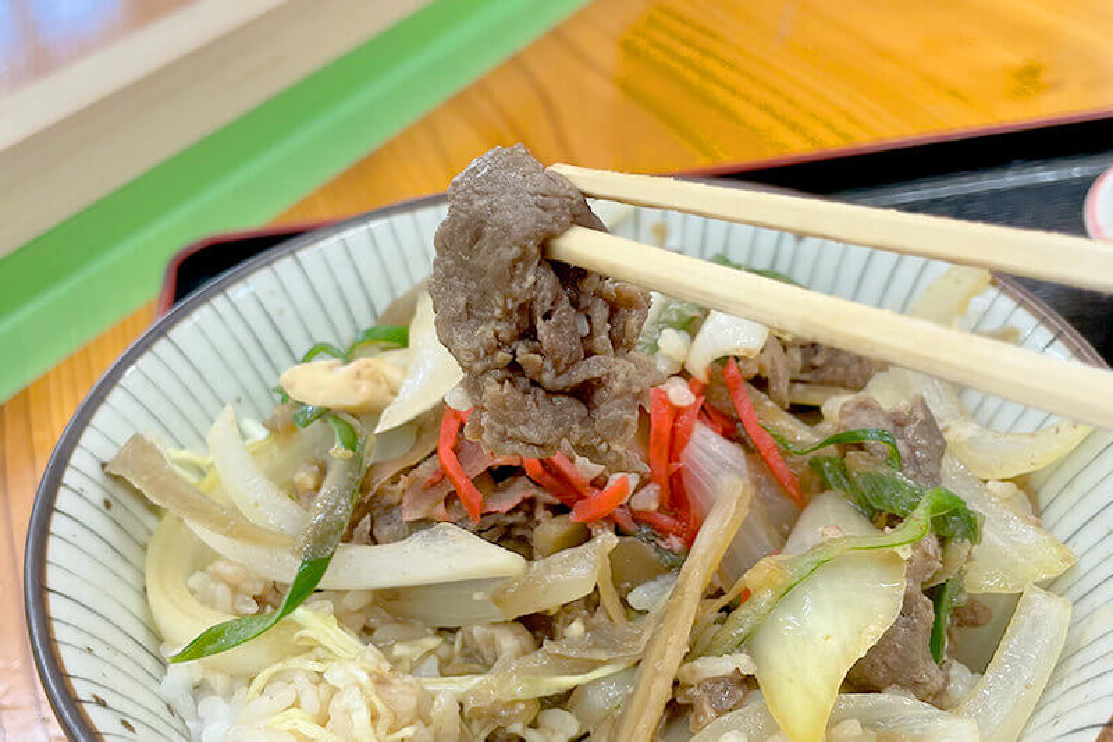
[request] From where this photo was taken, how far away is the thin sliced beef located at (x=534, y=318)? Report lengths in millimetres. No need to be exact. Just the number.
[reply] 169
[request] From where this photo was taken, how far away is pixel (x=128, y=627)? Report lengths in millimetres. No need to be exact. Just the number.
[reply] 201
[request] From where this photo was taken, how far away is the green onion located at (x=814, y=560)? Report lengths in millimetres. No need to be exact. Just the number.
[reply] 184
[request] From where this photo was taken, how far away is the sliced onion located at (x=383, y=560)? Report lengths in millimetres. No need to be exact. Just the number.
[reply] 201
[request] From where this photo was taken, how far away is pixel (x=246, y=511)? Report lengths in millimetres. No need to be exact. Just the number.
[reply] 211
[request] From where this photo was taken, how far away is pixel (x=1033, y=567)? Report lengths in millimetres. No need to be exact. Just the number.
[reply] 200
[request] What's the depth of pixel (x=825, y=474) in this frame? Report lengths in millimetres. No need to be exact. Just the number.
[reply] 207
